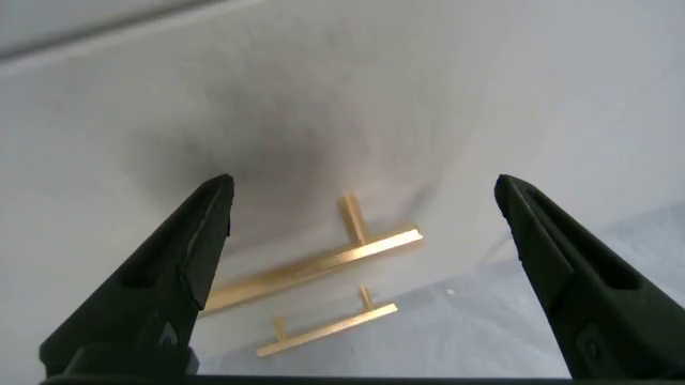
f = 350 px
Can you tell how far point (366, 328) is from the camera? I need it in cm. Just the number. 57.4
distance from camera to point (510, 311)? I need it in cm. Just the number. 55.1
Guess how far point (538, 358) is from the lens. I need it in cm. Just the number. 52.3
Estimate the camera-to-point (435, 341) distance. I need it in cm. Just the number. 55.1
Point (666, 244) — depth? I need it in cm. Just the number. 57.9
